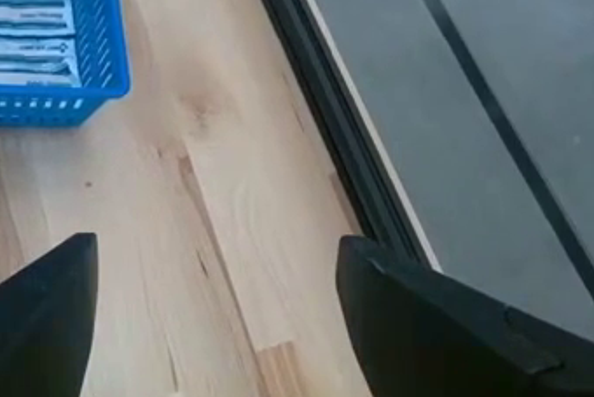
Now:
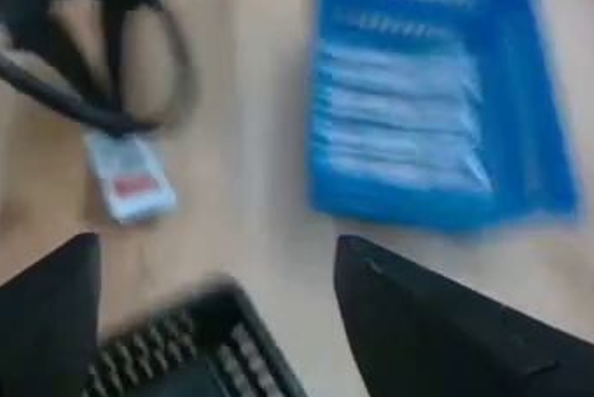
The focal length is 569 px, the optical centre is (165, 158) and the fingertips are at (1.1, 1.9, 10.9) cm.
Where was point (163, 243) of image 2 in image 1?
out of view
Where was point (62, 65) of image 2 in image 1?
out of view
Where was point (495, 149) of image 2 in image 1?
[87, 46]
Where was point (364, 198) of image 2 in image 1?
out of view
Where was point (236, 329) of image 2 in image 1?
out of view
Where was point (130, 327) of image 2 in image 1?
out of view
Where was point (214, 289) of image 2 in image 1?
out of view
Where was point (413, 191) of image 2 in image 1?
[9, 95]
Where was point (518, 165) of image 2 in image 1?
[99, 57]
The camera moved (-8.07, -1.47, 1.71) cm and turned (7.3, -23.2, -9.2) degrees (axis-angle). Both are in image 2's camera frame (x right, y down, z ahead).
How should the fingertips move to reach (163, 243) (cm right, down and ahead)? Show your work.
Match in image 1: out of view, so can't triangulate
Estimated depth ≈ 28.3 cm
Right of the camera = (x - centre x) × depth / focal length = (163 - 165) × 28.3 / 569 = -0.1 cm
Down from the camera = (y - centre y) × depth / focal length = (243 - 158) × 28.3 / 569 = 4.2 cm
Offset = (right, down, depth) - fingertips = (-0.1, 4.2, 28.3) - (1.1, 1.9, 10.9) = (-1.2, 2.3, 17.4) cm
Would the fingertips close on that exact spot? no
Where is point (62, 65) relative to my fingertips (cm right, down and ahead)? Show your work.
Match in image 1: out of view, so can't triangulate
Estimated depth ≈ 27.3 cm
Right of the camera = (x - centre x) × depth / focal length = (62 - 165) × 27.3 / 569 = -4.9 cm
Down from the camera = (y - centre y) × depth / focal length = (65 - 158) × 27.3 / 569 = -4.5 cm
Offset = (right, down, depth) - fingertips = (-4.9, -4.5, 27.3) - (1.1, 1.9, 10.9) = (-6.0, -6.4, 16.4) cm
Would the fingertips close on that exact spot? no
